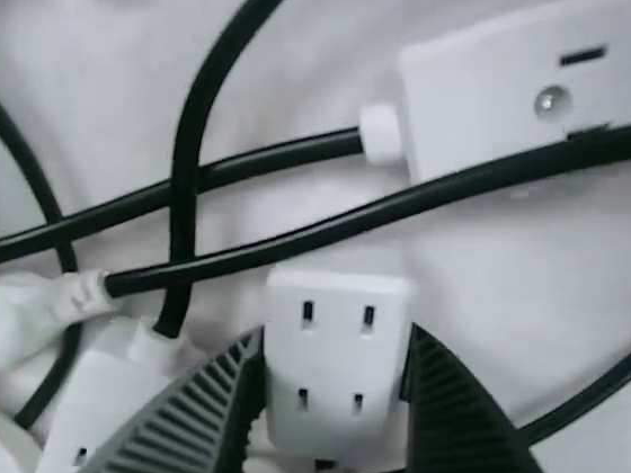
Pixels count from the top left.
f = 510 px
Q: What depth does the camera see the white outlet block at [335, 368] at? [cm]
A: 10.4 cm
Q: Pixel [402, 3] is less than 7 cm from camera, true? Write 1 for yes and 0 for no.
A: 0
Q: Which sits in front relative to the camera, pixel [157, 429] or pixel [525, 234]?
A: pixel [157, 429]
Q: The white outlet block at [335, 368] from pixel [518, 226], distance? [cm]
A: 5.2 cm
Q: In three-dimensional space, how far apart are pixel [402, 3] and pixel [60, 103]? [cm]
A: 7.3 cm
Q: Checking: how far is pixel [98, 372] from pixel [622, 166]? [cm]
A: 12.0 cm
